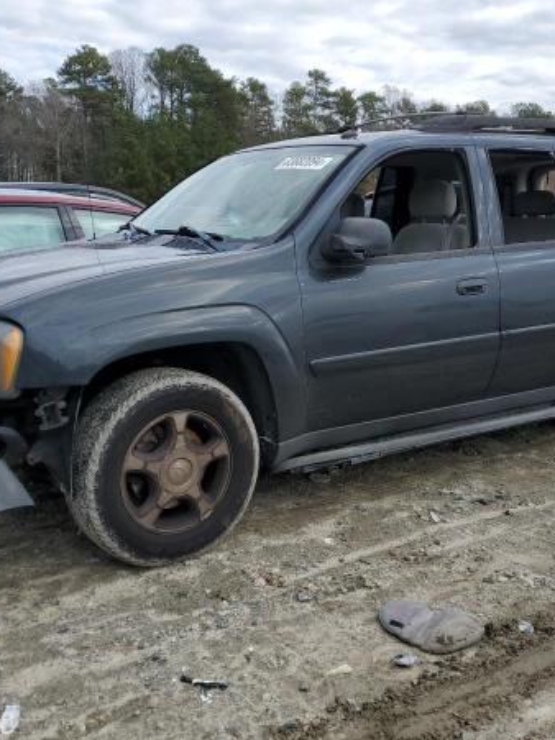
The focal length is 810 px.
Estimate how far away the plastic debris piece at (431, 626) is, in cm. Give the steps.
Endpoints: (377, 617), (484, 636)
True size ≈ 40.0 cm
Size in the image = √((484 − 377)² + (636 − 617)²) = 109 px
Distance from the camera = focal length × true size ÷ size in the image = 810 × 40.0 ÷ 109 = 297.2 cm
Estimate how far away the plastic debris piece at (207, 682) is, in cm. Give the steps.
Endpoints: (178, 678), (228, 687)
True size ≈ 16.2 cm
Size in the image = √((228 − 178)² + (687 − 678)²) = 51 px
Distance from the camera = focal length × true size ÷ size in the image = 810 × 16.2 ÷ 51 = 257.3 cm
